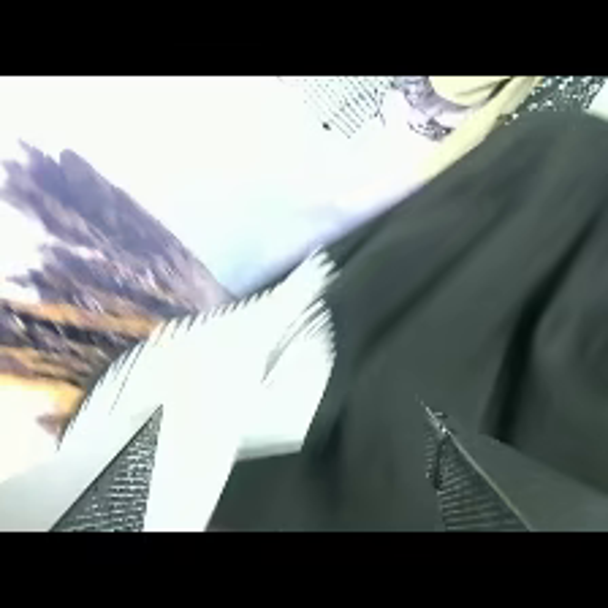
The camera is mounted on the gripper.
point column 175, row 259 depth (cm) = 66.3
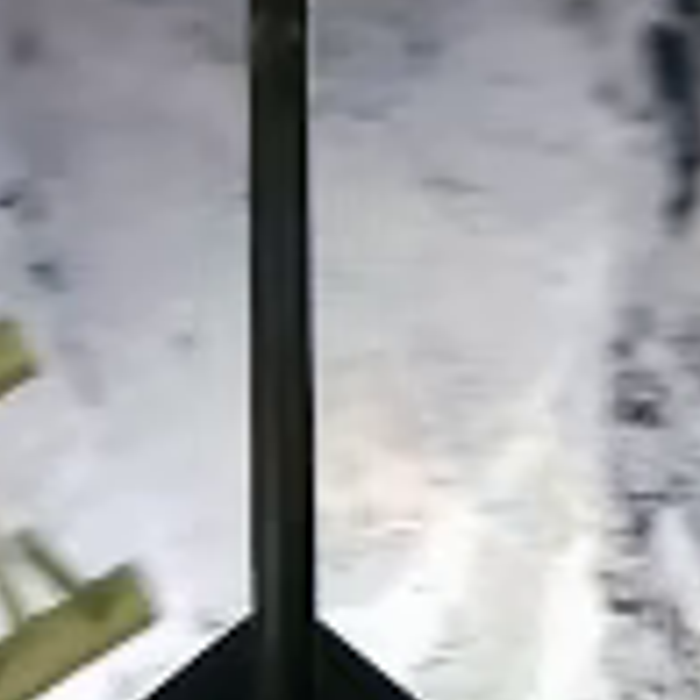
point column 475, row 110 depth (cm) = 63.8
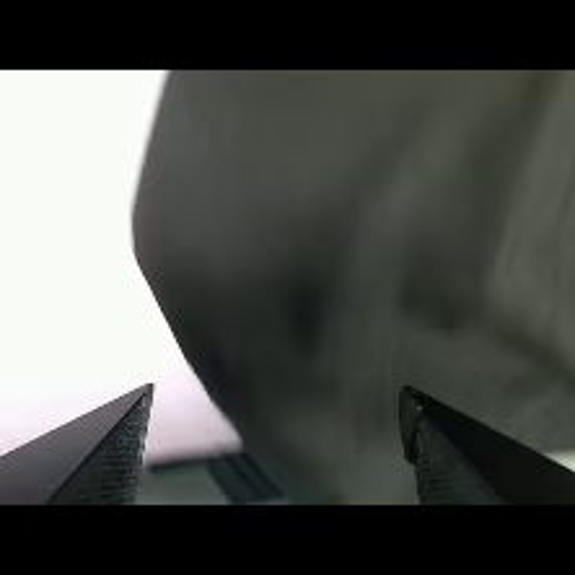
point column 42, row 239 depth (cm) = 18.3
